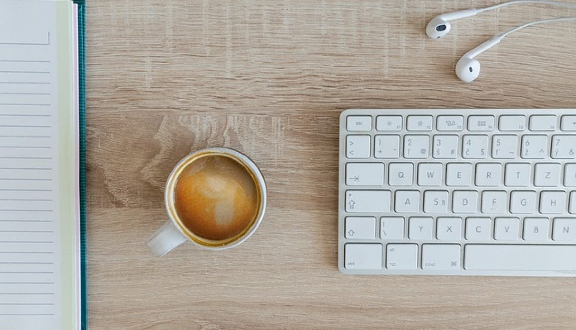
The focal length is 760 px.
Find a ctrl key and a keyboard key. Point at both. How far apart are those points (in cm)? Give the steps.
Ctrl key: at (363, 256), depth ≈ 49.4 cm
Keyboard key: at (367, 201), depth ≈ 48.9 cm
Offset across the image ≈ 3.6 cm
Depth offset = 49.4 - 48.9 = 0.5 cm
Distance = √(offset across the image² + depth offset²) = √(3.6² + 0.5²) = 3.6 cm
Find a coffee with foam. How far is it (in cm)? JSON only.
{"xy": [216, 197], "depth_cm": 48.1}
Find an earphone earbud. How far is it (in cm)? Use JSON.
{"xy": [444, 23], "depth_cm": 48.0}
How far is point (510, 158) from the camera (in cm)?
48.4
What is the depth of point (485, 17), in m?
0.492
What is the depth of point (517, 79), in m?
0.494
